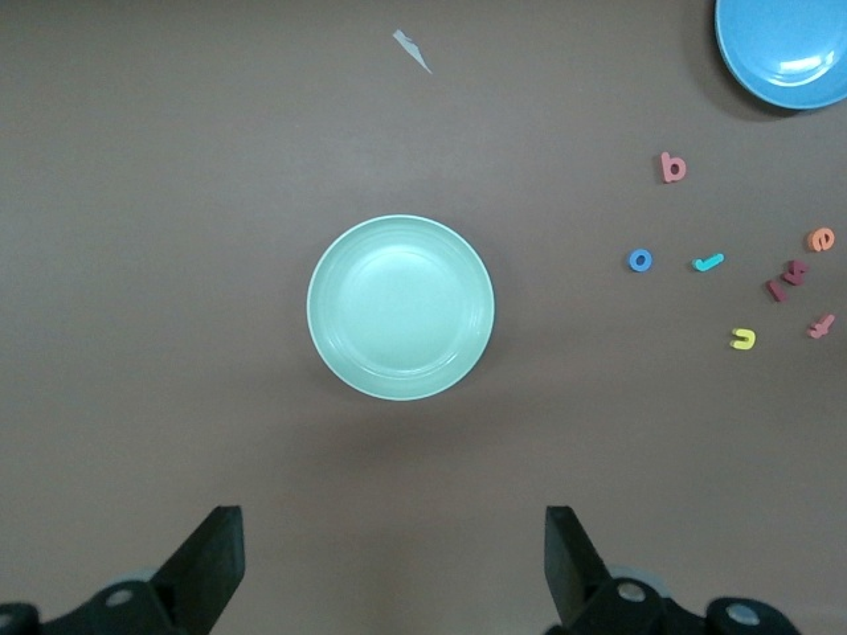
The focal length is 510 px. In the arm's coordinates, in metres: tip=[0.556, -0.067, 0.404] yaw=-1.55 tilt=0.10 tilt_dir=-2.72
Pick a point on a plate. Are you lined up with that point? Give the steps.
Plate: pixel (401, 294)
Going straight down, the gripper lands at: (404, 315)
Offset right in the picture ≈ -0.002 m
Offset up in the picture ≈ 0.023 m
Picture right, in the arm's axes = (cos(yaw), sin(yaw)) = (cos(-1.55), sin(-1.55)) = (0.021, -1.000)
Picture up, in the arm's axes = (-sin(yaw), cos(yaw)) = (1.000, 0.021)
Move = offset right × picture right + offset up × picture up = -0.002 × (0.021, -1.000) + 0.023 × (1.000, 0.021) = (0.023, 0.002) m
Target = tip + move = (0.556, -0.067) + (0.023, 0.002) = (0.579, -0.065) m
Length of the move = √(0.023² + 0.002²) = 0.023 m
Lined up (within 0.02 m)? 0.023 ≥ 0.02, so no
